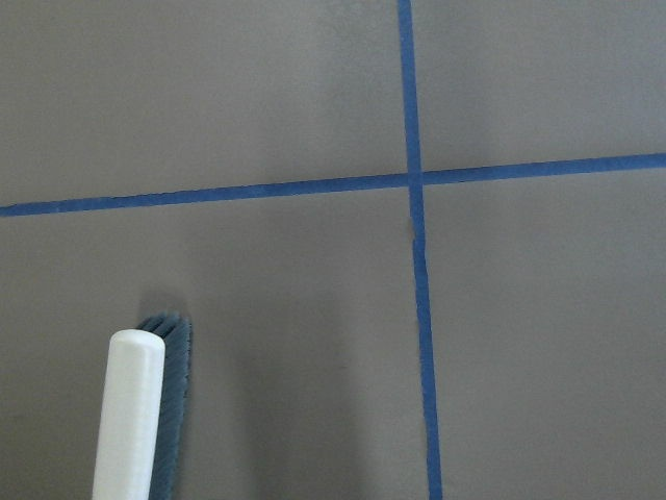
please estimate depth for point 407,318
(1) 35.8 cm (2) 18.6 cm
(1) 35.8 cm
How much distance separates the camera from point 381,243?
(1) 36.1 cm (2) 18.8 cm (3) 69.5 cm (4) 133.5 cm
(1) 36.1 cm
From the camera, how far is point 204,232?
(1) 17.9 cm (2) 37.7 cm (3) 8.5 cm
(2) 37.7 cm
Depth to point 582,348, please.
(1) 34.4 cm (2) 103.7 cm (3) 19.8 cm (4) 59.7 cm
(1) 34.4 cm
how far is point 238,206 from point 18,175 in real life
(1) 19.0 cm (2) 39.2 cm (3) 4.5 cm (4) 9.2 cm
(1) 19.0 cm
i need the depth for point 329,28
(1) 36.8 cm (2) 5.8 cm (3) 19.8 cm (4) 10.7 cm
(1) 36.8 cm
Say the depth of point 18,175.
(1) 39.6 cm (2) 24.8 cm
(1) 39.6 cm
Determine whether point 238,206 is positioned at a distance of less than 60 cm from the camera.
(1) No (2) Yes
(2) Yes
